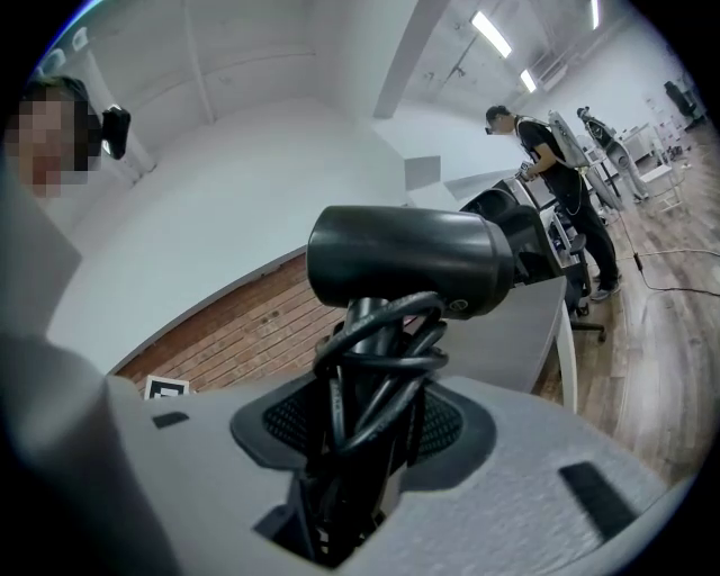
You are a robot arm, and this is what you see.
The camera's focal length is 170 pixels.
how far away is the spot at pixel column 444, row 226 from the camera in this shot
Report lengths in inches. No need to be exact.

4

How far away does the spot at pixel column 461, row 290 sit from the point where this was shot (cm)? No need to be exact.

9

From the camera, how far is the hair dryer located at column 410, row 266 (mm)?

95

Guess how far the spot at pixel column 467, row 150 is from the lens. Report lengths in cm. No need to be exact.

154

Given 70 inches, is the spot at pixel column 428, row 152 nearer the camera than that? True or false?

true

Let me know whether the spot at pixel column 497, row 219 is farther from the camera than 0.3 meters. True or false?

true

